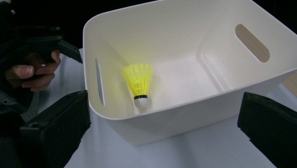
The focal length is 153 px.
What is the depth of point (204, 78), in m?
0.331
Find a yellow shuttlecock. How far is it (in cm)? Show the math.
Pixel: (139, 84)
Edge pixels: (137, 64), (137, 106)
Size in the image = 106 − 64 = 42 px
True size ≈ 8.2 cm
Distance from the camera = focal length × true size ÷ size in the image = 153 × 8.2 ÷ 42 = 29.9 cm
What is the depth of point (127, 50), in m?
0.304
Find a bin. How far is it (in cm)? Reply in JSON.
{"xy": [189, 28], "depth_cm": 30.8}
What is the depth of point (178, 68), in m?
0.349
